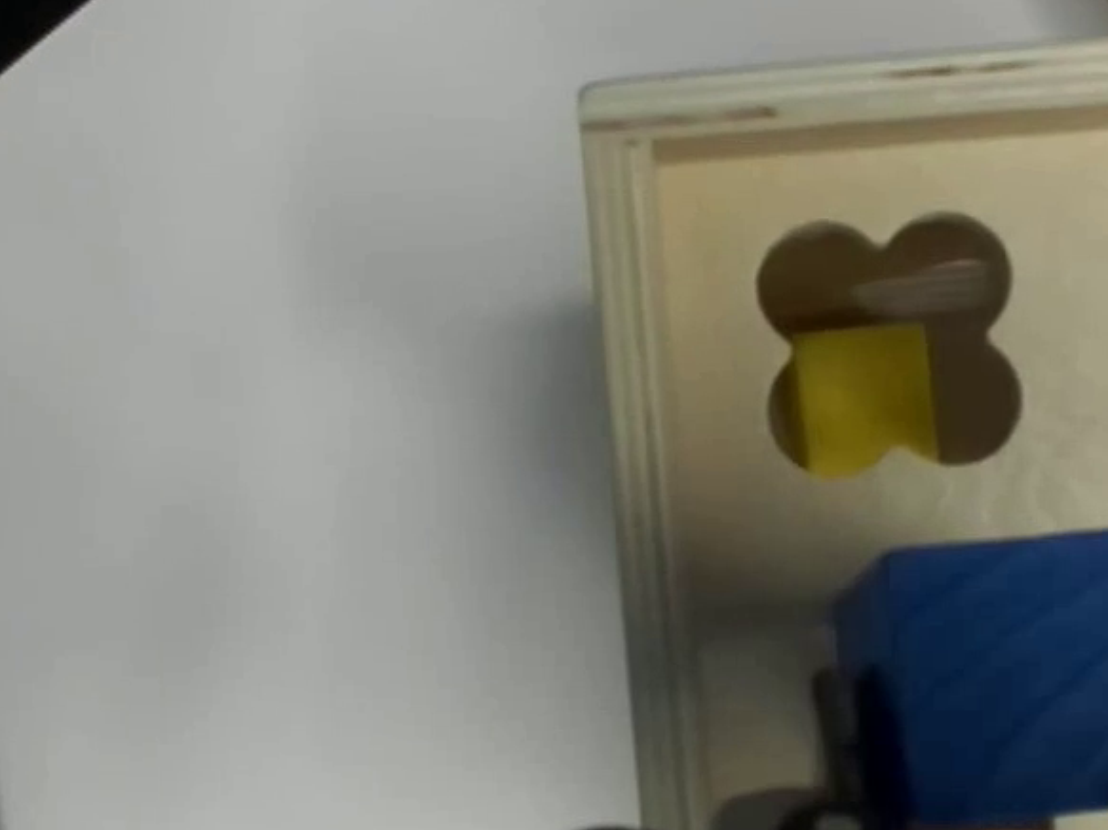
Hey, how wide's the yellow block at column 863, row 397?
2.1 cm
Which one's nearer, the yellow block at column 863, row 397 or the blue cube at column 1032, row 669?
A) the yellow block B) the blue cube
B
